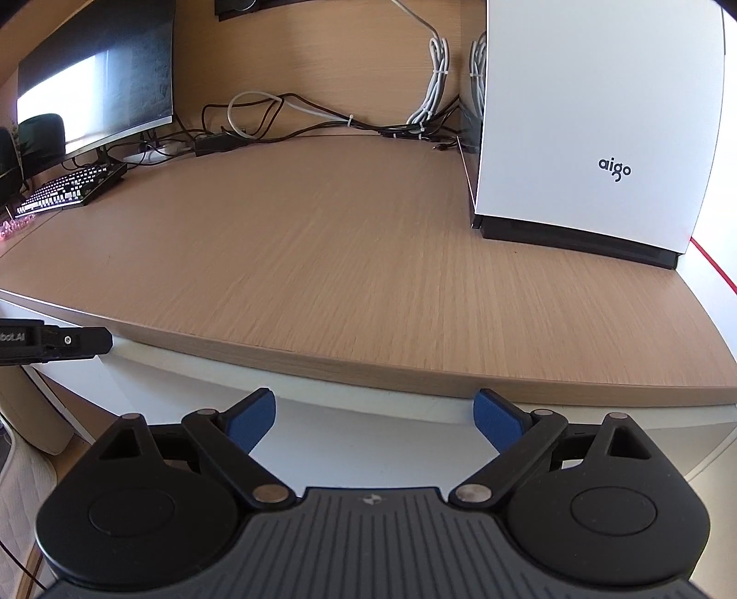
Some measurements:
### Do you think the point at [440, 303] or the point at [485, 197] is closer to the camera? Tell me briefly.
The point at [440, 303] is closer.

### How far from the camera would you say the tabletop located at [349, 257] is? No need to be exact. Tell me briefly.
The tabletop located at [349, 257] sits about 21 centimeters away.

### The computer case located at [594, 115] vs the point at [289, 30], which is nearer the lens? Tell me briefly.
Should be the computer case located at [594, 115].

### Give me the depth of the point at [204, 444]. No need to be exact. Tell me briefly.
Close to 7 centimeters.

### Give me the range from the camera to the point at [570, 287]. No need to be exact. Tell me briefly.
Its depth is about 21 centimeters.

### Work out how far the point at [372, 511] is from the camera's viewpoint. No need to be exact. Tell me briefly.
That's 5 centimeters.

